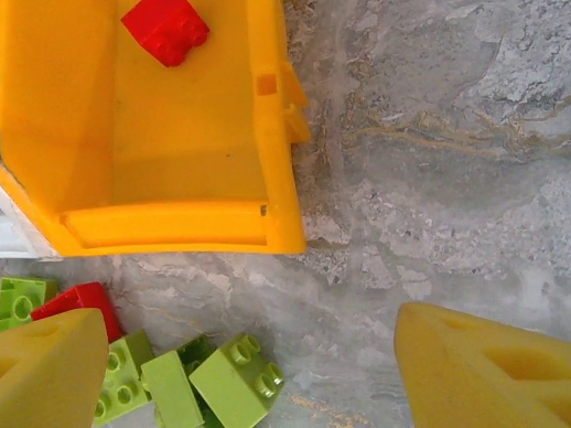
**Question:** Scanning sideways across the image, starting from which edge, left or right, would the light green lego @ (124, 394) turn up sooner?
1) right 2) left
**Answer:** 2

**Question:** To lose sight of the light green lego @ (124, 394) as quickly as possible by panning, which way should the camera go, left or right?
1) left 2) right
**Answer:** 2

